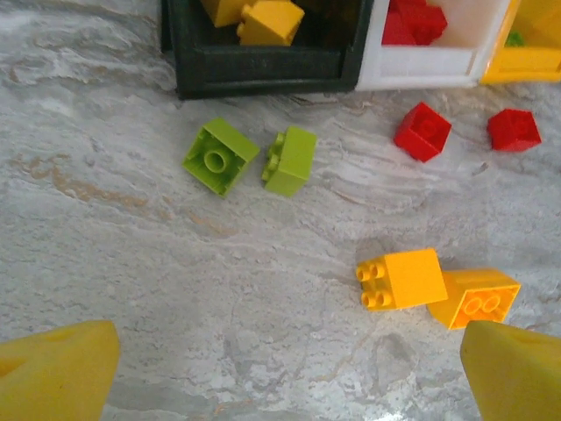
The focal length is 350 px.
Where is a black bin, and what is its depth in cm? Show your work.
Pixel: (322, 61)
Endpoints: (162, 49), (363, 49)
Span in pixels = 363 − 162 = 201 px
Actual span ≈ 13.1 cm
Distance from the camera = focal length × actual span ÷ span in pixels = 350 × 13.1 ÷ 201 = 22.8 cm
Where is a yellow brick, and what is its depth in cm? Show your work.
Pixel: (404, 280)
Endpoints: (363, 287), (441, 272)
Span in pixels = √((441 − 363)² + (287 − 272)²) = 79 px
Actual span ≈ 4.8 cm
Distance from the camera = focal length × actual span ÷ span in pixels = 350 × 4.8 ÷ 79 = 21.3 cm
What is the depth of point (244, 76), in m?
0.203
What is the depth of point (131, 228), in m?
0.190
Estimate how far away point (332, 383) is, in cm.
19.9
